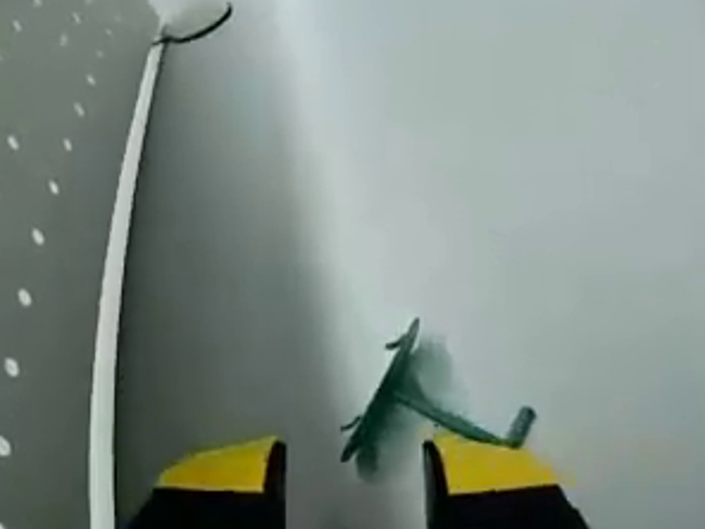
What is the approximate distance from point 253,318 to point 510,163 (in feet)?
0.359

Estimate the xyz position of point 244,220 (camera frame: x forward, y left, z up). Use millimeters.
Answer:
(202, 44, 18)

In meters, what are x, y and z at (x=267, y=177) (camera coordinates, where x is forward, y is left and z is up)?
(0.212, 0.036, 0.037)

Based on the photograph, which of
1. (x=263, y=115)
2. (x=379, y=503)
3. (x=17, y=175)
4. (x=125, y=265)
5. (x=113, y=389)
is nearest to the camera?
(x=379, y=503)

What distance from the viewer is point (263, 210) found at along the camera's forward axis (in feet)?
0.661

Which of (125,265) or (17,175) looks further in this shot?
(125,265)

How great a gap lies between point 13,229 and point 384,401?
5.24 inches

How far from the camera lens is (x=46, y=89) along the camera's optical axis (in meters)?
0.177

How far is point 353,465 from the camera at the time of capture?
13.8 centimetres

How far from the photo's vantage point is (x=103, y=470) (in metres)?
0.152

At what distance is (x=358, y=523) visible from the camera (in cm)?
12.8

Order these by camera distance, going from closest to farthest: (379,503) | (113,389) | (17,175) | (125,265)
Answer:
1. (379,503)
2. (17,175)
3. (113,389)
4. (125,265)

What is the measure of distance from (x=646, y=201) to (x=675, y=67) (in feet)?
0.266

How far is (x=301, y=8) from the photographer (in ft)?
0.956

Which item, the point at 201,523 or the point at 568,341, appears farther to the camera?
the point at 568,341

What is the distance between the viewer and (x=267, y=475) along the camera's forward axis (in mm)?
98

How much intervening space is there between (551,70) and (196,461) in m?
0.202

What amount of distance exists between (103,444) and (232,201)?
0.371 ft

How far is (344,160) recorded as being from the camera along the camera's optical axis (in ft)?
0.667

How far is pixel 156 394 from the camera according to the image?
0.168m

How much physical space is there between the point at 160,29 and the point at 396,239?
0.280 metres

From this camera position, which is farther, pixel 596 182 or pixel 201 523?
pixel 596 182

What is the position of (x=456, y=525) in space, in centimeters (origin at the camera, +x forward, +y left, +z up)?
(7.7, -1.7, -4.5)
